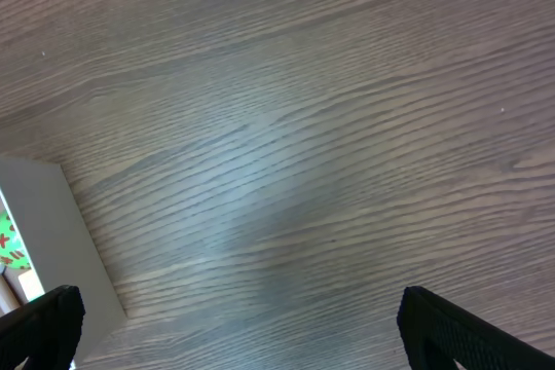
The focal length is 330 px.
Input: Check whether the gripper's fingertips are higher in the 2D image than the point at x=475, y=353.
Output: yes
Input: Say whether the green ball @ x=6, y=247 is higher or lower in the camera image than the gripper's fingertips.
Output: higher
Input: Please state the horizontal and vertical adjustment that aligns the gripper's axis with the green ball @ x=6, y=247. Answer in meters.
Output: 0.208 m left, 0.105 m down
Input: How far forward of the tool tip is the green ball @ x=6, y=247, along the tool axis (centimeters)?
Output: 17.4 cm
